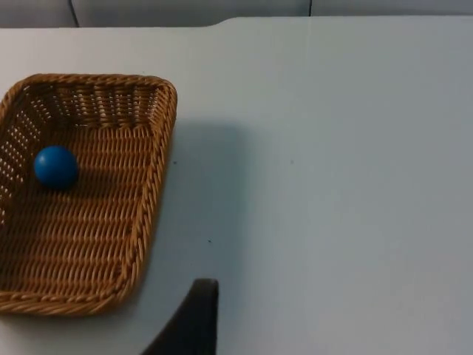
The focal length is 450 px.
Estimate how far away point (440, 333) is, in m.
0.394
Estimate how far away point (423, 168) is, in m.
0.520
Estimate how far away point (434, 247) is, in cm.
45.1
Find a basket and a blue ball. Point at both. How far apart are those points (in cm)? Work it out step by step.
Basket: at (75, 245), depth ≈ 45.1 cm
Blue ball: at (56, 169), depth ≈ 46.6 cm
Gap across the image ≈ 8.0 cm
Depth gap = 46.6 − 45.1 = 1.5 cm
Straight-line distance = √(gap across the image² + depth gap²) = √(8.0² + 1.5²) = 8.1 cm
